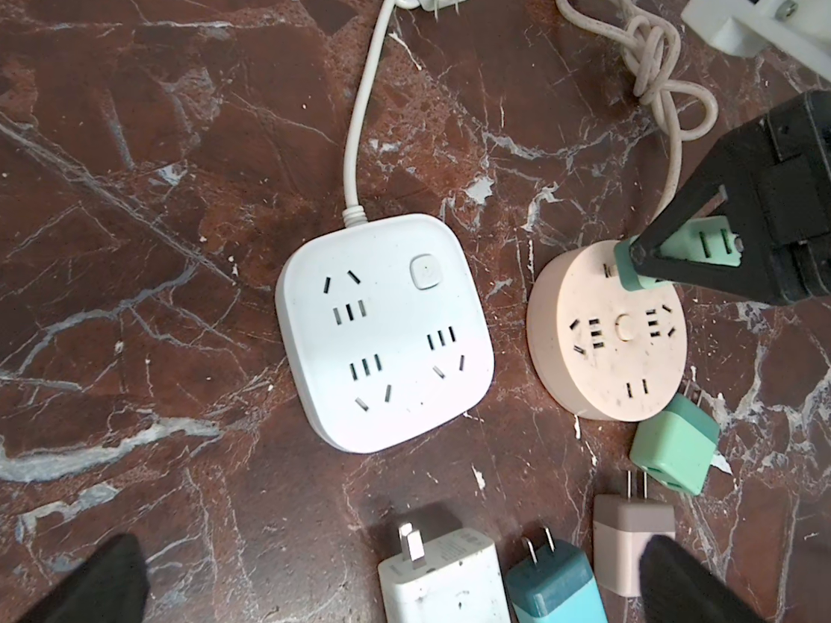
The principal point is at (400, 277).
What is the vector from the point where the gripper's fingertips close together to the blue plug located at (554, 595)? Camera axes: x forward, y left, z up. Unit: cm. 16.2, -8.0, -9.9
